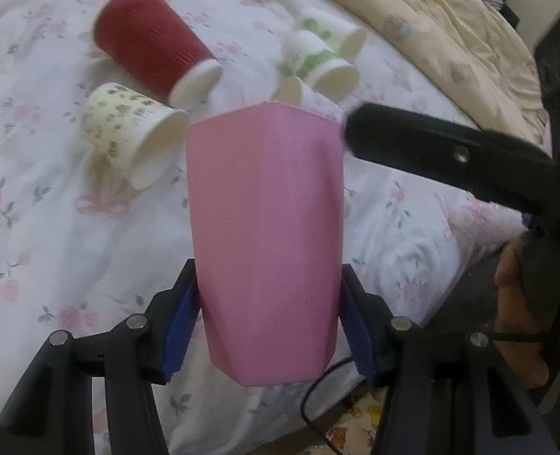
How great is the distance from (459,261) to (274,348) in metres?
0.295

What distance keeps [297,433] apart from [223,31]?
1.546 ft

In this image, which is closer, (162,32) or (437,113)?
(162,32)

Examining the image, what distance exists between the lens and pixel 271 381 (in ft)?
0.320

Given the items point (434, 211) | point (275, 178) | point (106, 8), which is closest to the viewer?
point (275, 178)

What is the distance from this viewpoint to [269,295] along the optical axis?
3.57 inches

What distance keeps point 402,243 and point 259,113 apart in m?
0.250

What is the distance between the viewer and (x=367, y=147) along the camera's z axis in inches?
3.20

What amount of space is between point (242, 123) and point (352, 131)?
0.115 feet

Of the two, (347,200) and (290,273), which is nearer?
(290,273)

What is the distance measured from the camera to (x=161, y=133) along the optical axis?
7.23 inches

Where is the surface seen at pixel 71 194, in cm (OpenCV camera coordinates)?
(-17.0, -2.2, 18.2)

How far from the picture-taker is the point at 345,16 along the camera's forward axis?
36.6 centimetres

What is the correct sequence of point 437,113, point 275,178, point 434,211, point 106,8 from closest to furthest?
point 275,178, point 106,8, point 434,211, point 437,113

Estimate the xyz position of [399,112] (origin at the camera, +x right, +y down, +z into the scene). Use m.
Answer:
(0.037, -0.034, 0.074)

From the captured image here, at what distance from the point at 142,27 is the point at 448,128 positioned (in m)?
0.249

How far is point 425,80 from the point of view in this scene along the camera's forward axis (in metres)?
0.392

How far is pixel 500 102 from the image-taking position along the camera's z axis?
38.2 centimetres

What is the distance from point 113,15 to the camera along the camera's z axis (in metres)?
0.164

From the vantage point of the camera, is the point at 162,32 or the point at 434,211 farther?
the point at 434,211

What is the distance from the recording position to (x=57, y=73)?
0.190 m

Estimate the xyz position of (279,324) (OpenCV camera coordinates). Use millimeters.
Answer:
(0, 34, 93)

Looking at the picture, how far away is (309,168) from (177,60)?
0.605ft
